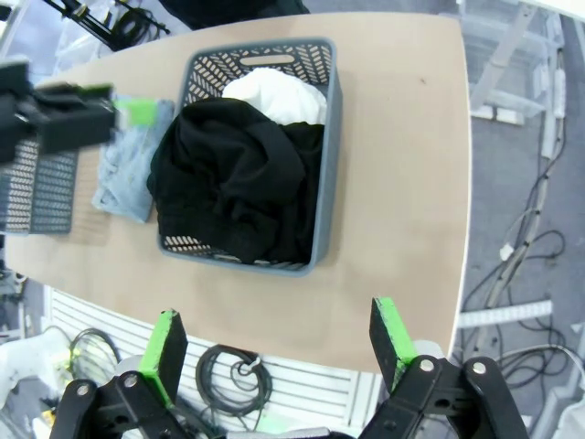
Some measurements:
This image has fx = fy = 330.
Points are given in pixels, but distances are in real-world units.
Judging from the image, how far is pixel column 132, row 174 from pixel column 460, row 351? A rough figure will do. 134 cm
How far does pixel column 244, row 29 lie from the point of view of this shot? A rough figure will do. 56 cm
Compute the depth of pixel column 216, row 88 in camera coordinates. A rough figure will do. 51 cm
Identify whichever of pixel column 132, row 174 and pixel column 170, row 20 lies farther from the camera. Pixel column 170, row 20
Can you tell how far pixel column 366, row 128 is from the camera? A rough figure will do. 48 cm
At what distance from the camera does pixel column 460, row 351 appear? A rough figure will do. 120 cm
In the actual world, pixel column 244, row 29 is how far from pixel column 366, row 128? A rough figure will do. 32 cm
